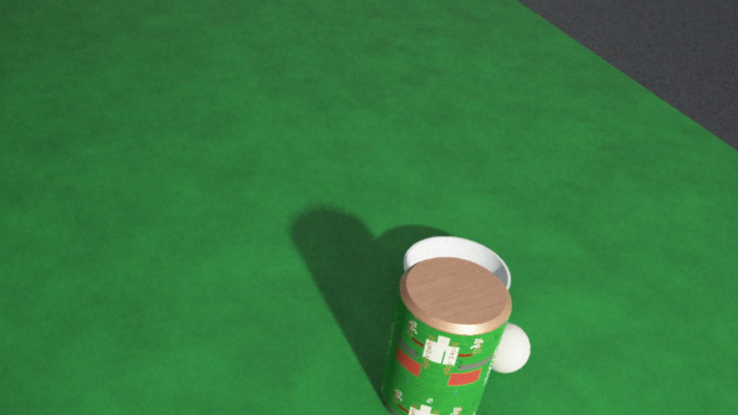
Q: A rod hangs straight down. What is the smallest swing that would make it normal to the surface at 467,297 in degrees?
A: ~0 degrees
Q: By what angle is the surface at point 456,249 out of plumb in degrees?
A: ~35 degrees
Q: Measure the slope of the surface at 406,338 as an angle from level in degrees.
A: ~90 degrees
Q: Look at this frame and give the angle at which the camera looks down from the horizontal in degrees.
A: ~34 degrees
